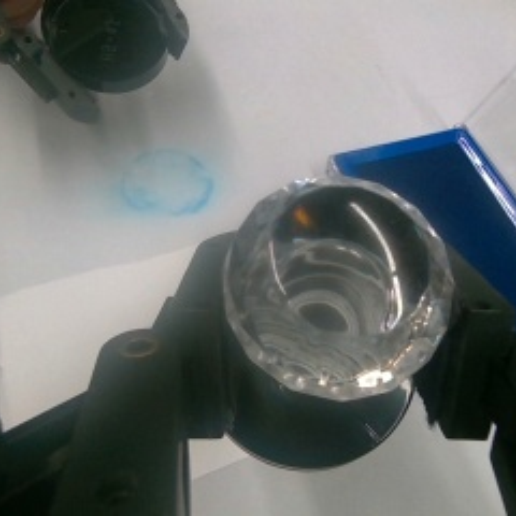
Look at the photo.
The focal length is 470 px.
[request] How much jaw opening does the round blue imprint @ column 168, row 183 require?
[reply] roughly 1.8 inches
